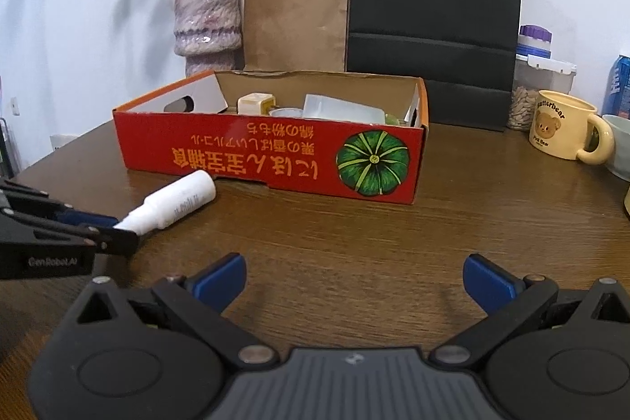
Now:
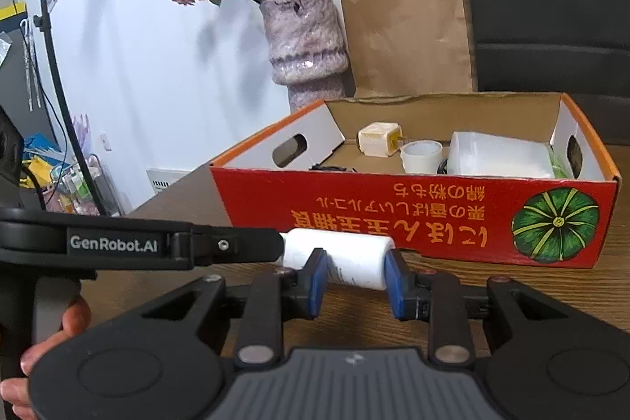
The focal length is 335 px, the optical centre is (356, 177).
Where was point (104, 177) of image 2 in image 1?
[9, 142]
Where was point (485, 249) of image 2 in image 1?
[317, 181]
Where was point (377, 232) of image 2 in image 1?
[234, 165]
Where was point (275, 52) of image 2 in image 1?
[179, 26]
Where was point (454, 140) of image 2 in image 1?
[305, 101]
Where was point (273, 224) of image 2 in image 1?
[157, 162]
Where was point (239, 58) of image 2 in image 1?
[148, 30]
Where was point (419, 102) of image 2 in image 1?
[293, 78]
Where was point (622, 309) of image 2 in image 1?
[434, 234]
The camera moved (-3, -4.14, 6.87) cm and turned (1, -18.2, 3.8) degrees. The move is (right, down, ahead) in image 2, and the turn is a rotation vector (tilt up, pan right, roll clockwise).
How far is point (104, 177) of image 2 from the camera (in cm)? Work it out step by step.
Match in image 1: (9, 142)
Lens distortion: too large to triangulate
Depth by eye ≈ 142.0 cm
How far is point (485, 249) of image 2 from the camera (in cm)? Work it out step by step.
Match in image 1: (317, 181)
Lens distortion: too large to triangulate
Depth by eye ≈ 21.1 cm
